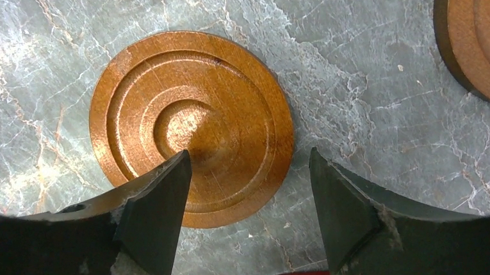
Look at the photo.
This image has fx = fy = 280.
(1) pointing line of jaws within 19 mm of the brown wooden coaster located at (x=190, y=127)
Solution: No
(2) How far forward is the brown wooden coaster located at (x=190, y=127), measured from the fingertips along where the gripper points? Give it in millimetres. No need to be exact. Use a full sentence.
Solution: Along where the gripper points, the separation between its tips and the brown wooden coaster located at (x=190, y=127) is 12 mm.
